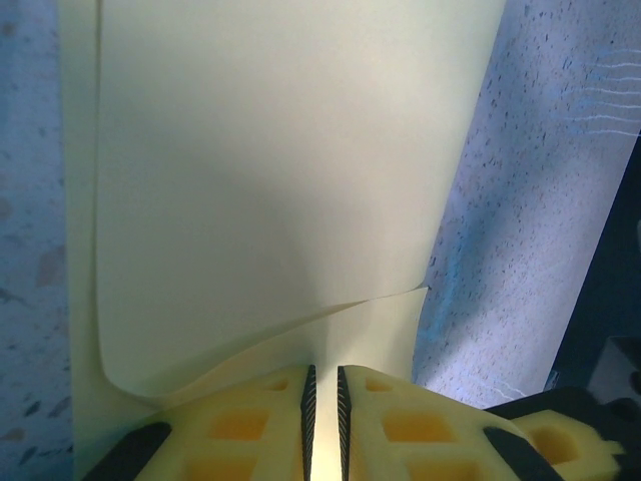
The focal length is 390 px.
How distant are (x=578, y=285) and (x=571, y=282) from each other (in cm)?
7.6

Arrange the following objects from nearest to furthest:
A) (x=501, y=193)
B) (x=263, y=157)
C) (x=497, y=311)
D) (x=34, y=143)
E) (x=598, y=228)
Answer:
(x=34, y=143) < (x=263, y=157) < (x=501, y=193) < (x=497, y=311) < (x=598, y=228)

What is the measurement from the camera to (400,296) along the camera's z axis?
119mm

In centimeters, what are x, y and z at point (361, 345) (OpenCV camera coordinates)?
(1.1, 3.0, 11.0)

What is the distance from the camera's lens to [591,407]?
11.2cm

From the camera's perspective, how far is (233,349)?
0.246ft

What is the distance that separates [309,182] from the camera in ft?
0.250

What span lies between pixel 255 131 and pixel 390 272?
6.1 centimetres

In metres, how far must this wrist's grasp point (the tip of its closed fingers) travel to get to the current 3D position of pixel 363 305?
0.023

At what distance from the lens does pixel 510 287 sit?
0.731 ft

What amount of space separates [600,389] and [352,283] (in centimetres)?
10.3

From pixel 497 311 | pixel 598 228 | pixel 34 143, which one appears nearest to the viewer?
pixel 34 143

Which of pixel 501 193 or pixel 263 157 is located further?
pixel 501 193

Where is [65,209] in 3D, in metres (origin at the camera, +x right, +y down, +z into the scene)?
(-0.031, -0.004, 0.047)

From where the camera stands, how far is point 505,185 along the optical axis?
163mm

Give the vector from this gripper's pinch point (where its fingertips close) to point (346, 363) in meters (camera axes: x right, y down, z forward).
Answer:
(0.006, 0.000, 0.014)

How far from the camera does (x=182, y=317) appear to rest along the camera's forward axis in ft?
0.211

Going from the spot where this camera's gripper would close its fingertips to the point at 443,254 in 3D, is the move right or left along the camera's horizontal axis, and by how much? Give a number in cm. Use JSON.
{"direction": "right", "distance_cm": 4.2}

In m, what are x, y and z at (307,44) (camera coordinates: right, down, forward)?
(-0.002, -0.033, 0.066)

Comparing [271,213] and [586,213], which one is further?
[586,213]

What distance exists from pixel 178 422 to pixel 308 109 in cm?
5.8

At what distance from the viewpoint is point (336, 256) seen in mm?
89

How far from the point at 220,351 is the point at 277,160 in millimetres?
37

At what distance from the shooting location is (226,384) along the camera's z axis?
7.6 centimetres

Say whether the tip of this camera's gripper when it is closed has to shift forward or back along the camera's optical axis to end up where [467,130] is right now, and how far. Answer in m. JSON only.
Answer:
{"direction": "forward", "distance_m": 0.026}

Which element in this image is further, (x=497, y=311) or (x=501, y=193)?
(x=497, y=311)

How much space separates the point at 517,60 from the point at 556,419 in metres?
0.116
